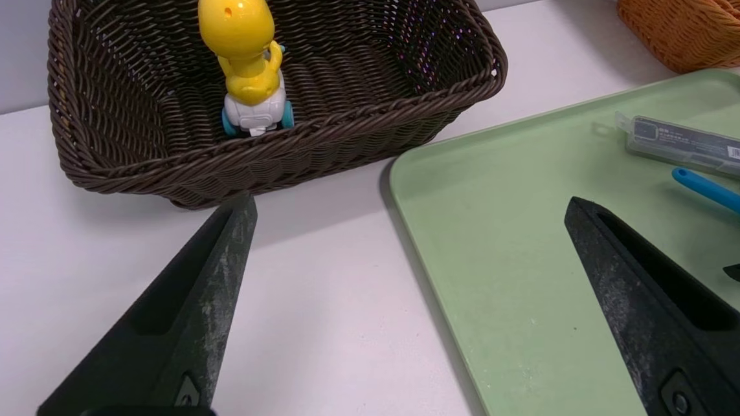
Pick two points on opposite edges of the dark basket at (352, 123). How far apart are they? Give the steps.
Physical size ≈ 29.0 cm
Opposite edges: (48, 97), (489, 97)
Size in pixels = 489 - 48 = 441 px
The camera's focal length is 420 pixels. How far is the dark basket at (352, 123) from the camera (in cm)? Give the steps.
Distance = focal length × physical size / size in pixels = 420 × 29.0 / 441 = 27.6 cm
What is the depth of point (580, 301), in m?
0.310
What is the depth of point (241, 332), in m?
0.298
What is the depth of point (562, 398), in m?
0.277
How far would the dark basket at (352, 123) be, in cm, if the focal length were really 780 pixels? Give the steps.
Distance = focal length × physical size / size in pixels = 780 × 29.0 / 441 = 51.3 cm
